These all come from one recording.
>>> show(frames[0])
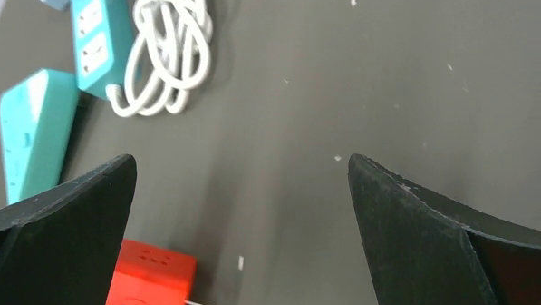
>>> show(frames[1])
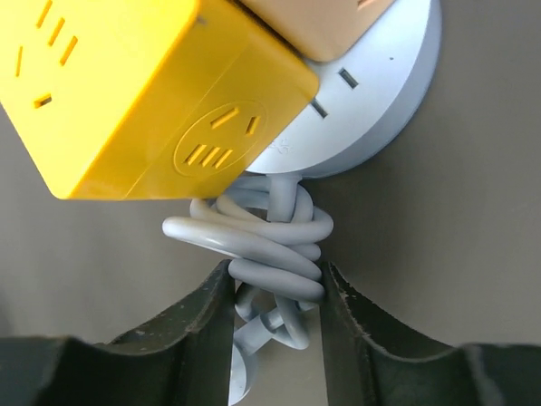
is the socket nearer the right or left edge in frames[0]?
left
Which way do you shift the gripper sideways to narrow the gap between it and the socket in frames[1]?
right
